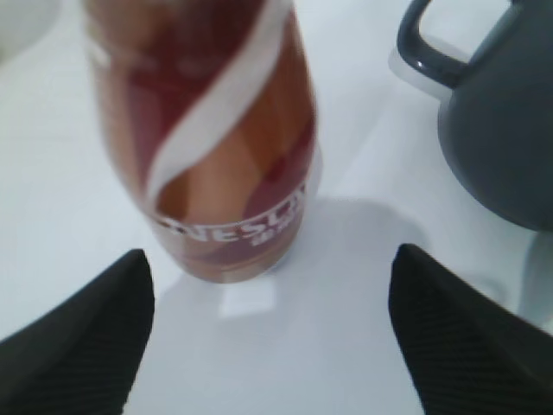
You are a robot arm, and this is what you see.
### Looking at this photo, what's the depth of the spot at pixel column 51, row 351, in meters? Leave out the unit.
0.072

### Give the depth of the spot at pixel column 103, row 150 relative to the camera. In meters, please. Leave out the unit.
0.224

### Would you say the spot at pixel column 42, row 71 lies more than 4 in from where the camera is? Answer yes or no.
Yes

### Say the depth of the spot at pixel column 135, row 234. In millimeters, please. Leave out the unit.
204

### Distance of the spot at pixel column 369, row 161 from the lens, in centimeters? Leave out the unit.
21.8

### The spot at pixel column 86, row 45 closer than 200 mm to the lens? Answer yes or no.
No

